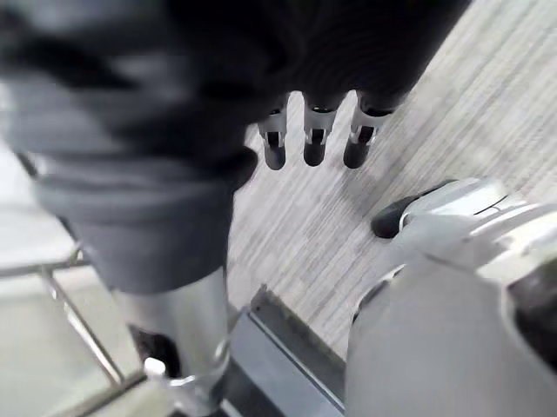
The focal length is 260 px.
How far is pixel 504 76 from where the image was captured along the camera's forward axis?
51.6cm

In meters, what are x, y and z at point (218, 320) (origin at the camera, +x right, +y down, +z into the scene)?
(-0.017, 0.032, 0.083)

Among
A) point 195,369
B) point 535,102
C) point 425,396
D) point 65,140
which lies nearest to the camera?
point 65,140

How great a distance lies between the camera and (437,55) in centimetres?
56.0

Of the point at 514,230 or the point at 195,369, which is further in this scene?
the point at 514,230

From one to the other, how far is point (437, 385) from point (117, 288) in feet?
0.42

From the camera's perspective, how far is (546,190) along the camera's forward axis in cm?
49.8

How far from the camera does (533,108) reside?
50.1 cm

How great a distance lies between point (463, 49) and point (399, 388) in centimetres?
69.0

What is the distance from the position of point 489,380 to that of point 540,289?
4.1 centimetres

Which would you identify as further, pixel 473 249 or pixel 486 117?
pixel 486 117

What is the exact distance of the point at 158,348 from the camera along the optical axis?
0.08 meters

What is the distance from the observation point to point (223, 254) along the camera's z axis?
0.07m

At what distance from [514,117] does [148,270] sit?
0.71m

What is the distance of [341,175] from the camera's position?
25.43 inches

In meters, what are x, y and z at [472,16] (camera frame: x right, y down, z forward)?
(0.413, -0.419, 0.530)

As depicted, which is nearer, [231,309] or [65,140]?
[65,140]

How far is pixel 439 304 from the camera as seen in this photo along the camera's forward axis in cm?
13.5

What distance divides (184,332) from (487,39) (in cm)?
75.6

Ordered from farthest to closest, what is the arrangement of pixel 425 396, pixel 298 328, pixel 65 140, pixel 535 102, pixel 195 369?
pixel 298 328
pixel 535 102
pixel 425 396
pixel 195 369
pixel 65 140

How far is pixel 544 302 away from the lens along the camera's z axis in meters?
0.10

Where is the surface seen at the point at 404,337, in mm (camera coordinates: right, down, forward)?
(70, 63, 140)
